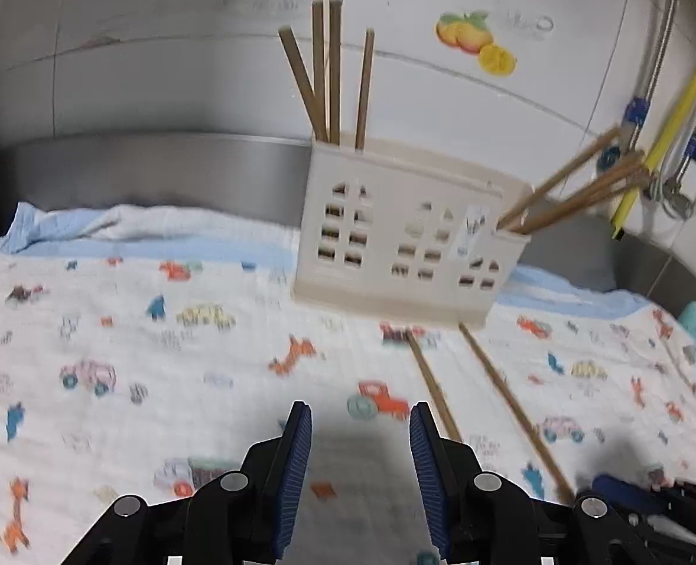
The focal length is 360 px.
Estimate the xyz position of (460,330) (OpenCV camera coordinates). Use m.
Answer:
(0.107, 0.044, 0.334)

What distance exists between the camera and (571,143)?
38.5cm

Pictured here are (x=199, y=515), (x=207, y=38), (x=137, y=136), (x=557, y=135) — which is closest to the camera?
(x=199, y=515)

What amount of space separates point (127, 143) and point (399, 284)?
0.32m

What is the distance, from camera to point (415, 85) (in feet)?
1.13

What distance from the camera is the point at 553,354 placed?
0.33 meters

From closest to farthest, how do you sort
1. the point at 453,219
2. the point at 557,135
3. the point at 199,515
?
the point at 199,515, the point at 453,219, the point at 557,135

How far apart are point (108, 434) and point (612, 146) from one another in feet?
2.02

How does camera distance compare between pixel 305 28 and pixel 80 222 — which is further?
pixel 80 222

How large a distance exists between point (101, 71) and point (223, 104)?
161 mm

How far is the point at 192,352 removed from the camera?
0.25 metres

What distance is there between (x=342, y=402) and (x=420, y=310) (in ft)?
0.40

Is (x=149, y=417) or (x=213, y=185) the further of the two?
(x=213, y=185)

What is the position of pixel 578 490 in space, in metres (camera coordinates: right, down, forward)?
(0.178, 0.155, 0.204)

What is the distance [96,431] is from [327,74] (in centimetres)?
28.6

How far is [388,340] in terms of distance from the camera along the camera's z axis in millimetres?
305

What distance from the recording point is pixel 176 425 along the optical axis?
0.20 m

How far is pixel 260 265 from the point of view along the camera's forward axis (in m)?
0.36

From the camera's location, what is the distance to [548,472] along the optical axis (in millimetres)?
215

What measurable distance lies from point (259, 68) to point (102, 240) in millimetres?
248

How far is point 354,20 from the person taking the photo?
30.0 centimetres

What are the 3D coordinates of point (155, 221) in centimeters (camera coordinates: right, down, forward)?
(-20.4, -6.9, 34.5)
